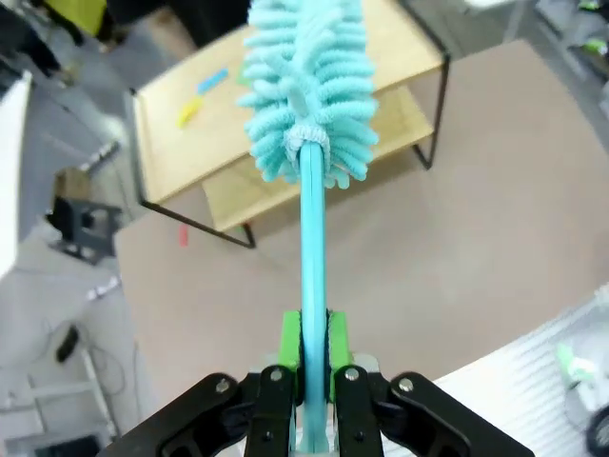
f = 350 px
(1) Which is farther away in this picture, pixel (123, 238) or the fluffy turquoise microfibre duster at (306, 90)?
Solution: pixel (123, 238)
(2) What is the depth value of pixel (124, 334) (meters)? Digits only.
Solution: 1.767
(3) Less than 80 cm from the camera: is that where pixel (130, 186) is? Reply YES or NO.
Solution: NO
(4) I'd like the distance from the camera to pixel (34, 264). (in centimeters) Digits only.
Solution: 214.0
